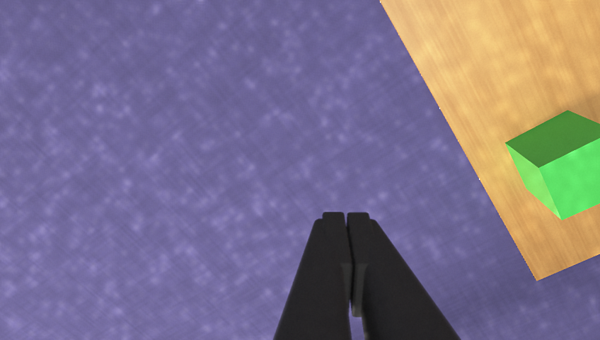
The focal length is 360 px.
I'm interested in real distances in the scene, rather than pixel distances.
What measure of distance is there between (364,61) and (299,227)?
0.407 ft

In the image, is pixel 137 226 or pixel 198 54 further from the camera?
pixel 137 226

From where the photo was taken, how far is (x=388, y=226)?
264 mm

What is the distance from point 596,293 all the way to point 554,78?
0.593ft

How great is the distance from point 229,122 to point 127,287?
171mm

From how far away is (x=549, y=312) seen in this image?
0.954 ft

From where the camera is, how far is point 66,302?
0.309 m

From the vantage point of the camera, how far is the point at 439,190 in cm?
25.0

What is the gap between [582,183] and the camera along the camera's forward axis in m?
0.199

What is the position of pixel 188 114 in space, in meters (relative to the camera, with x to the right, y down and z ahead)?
(-0.072, -0.036, 0.235)

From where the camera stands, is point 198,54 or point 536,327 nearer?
point 198,54

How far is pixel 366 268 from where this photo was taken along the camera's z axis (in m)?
0.081

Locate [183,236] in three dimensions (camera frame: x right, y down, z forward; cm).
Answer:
(-8.8, 5.1, 27.6)

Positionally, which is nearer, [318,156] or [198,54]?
[198,54]

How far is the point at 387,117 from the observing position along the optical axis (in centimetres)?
23.1

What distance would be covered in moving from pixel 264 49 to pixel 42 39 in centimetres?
13.4

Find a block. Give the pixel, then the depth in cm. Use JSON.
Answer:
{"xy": [560, 163], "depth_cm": 19.5}

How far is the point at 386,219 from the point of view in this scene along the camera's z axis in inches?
10.30
